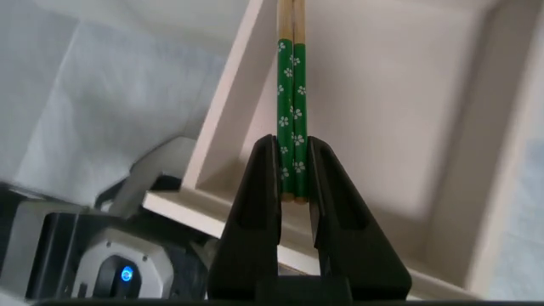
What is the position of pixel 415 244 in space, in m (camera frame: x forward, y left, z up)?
(0.432, -0.222, -0.142)

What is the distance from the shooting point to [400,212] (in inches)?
17.38

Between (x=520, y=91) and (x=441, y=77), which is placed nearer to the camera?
(x=520, y=91)

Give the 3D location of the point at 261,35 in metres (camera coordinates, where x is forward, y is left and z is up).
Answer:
(0.404, 0.015, 0.171)

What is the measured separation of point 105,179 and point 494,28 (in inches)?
45.40

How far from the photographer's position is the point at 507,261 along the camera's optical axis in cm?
77.3

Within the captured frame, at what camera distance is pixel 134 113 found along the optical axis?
992 millimetres

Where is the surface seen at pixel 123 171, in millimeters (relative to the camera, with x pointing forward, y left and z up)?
(1003, 534, -66)

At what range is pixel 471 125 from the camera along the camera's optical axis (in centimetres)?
40.0

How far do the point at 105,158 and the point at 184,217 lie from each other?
2.877ft

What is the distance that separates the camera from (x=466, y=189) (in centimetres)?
36.0

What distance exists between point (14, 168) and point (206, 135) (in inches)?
43.48

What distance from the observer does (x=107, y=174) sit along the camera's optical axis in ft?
3.333

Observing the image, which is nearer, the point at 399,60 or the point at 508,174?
the point at 508,174

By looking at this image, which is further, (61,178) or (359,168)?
(61,178)

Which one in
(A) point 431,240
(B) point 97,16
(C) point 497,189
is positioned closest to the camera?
(C) point 497,189

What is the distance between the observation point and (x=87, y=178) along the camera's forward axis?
103.1 centimetres

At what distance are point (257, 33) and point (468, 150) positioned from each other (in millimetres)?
336

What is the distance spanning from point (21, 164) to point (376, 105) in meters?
1.289

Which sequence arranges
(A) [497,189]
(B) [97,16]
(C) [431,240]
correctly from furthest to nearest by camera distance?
(B) [97,16], (C) [431,240], (A) [497,189]

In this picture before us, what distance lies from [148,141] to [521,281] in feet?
3.926

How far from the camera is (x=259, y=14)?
37.6cm

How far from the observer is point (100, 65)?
1.037 metres
